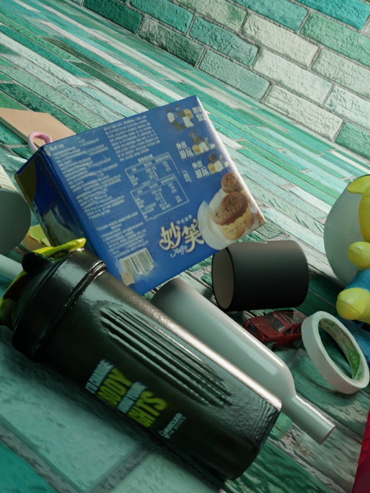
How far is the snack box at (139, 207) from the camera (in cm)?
61.0
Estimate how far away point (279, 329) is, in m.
0.684
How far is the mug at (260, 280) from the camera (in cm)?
73.3
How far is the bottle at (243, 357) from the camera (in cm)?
57.8
